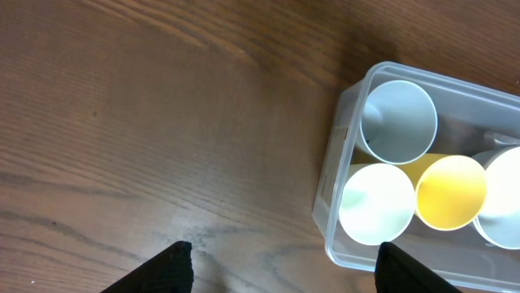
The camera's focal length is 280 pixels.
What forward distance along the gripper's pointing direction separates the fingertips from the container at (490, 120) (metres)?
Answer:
0.247
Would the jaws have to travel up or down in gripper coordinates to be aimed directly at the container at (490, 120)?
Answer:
down
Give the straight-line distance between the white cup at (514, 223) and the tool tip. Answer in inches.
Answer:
14.9
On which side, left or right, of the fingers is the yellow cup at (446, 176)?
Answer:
right
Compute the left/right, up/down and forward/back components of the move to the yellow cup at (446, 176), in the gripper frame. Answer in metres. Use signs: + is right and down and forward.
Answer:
(+0.167, +0.070, +0.175)
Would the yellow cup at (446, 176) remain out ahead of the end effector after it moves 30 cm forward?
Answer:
No.
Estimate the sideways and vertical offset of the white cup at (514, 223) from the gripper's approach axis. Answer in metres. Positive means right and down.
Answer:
(+0.283, +0.150)
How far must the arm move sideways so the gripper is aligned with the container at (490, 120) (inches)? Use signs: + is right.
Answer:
+9.8
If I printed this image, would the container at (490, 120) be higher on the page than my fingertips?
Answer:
Yes.
